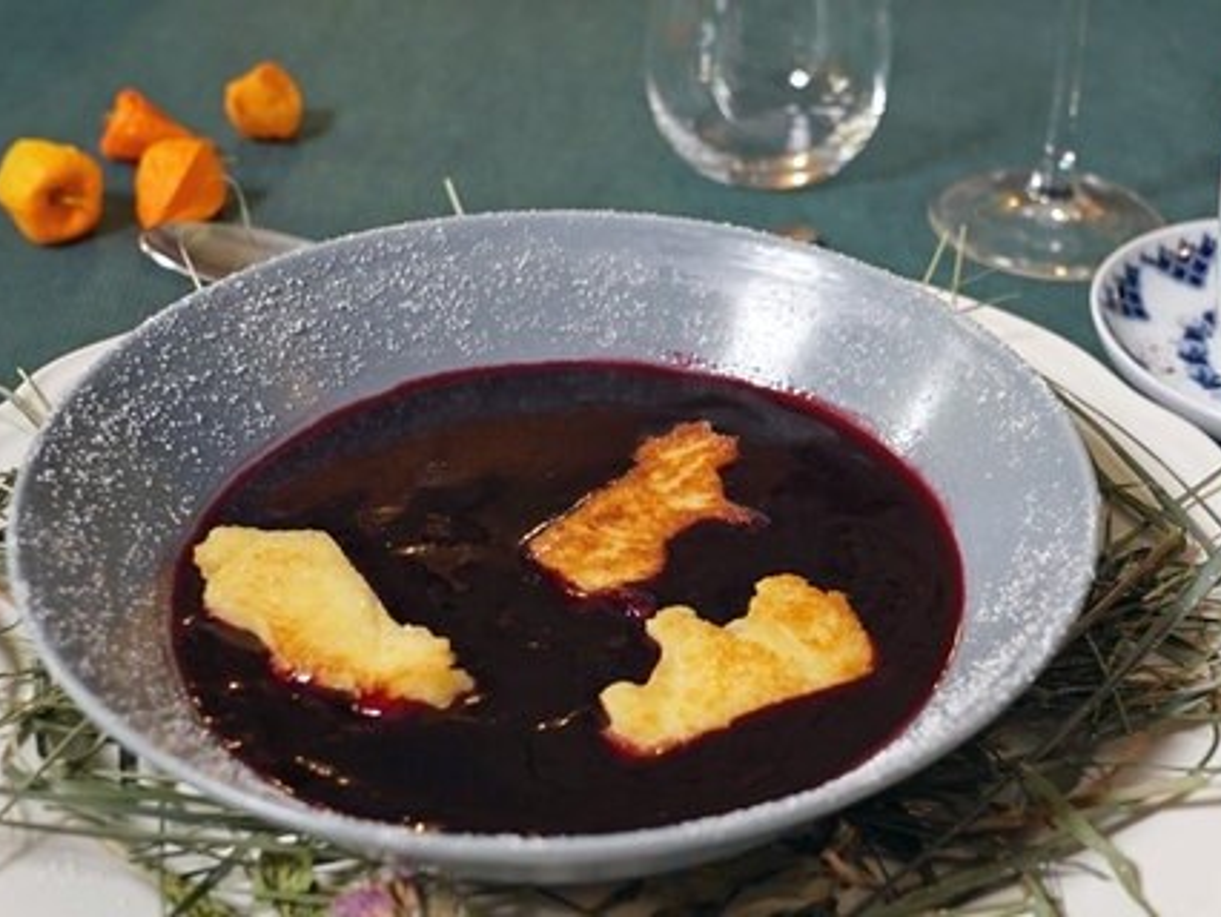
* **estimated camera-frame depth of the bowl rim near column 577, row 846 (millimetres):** 548
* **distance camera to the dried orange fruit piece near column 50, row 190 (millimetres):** 834
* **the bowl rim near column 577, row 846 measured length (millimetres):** 204
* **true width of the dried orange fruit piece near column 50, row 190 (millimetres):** 34
